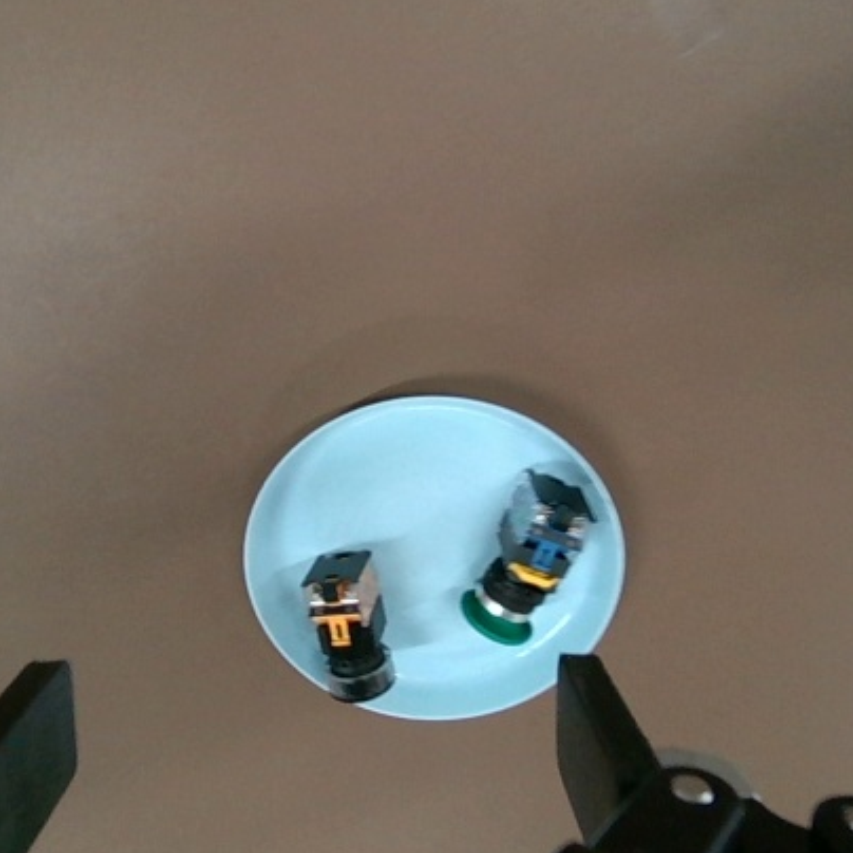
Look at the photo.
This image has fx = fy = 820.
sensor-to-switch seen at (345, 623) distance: 0.388 m
